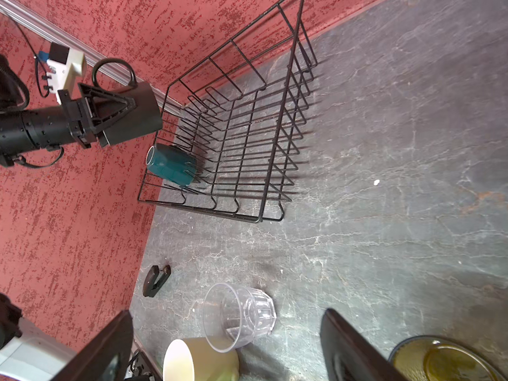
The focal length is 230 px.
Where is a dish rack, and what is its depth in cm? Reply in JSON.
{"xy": [237, 124], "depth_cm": 55.6}
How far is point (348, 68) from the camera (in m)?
0.372
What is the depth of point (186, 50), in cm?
59.8
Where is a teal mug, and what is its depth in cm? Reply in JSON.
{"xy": [170, 162], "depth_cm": 55.3}
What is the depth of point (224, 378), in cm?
34.5
